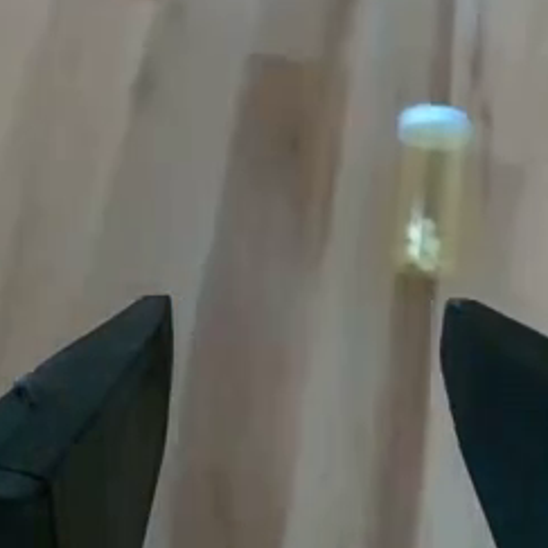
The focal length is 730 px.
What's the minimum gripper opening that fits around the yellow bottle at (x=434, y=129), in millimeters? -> 25 mm
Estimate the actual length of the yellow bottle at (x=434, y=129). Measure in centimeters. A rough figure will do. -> 6 cm
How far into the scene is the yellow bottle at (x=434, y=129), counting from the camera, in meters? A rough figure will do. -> 0.28 m
